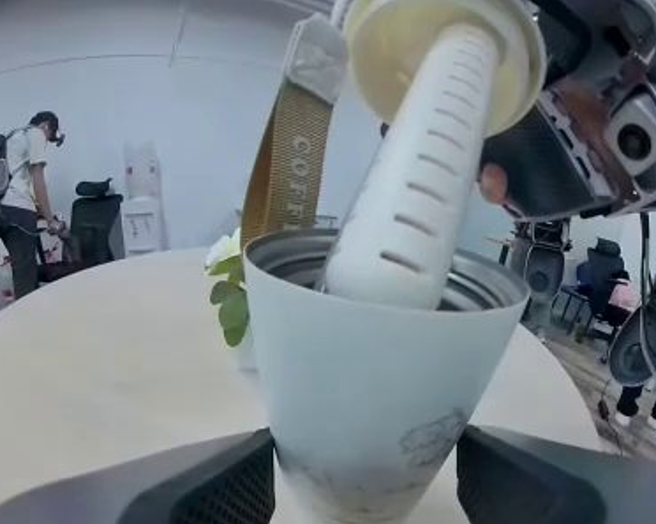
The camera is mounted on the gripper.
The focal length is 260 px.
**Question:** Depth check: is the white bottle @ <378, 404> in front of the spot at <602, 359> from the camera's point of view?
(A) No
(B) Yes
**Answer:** B

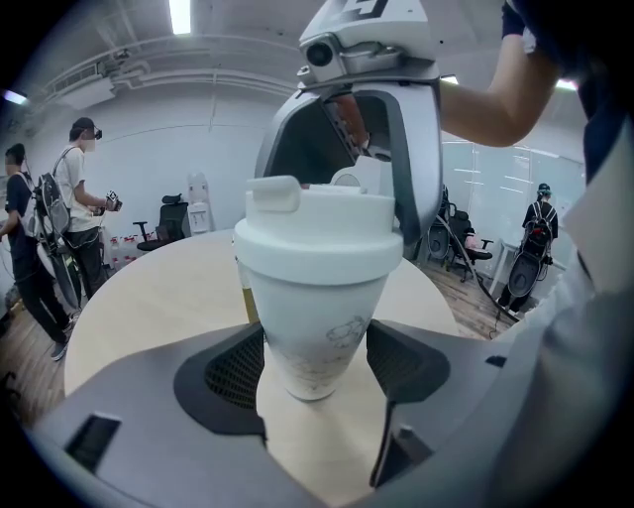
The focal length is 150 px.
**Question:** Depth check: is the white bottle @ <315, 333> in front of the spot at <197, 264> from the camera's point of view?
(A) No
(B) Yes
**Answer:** B

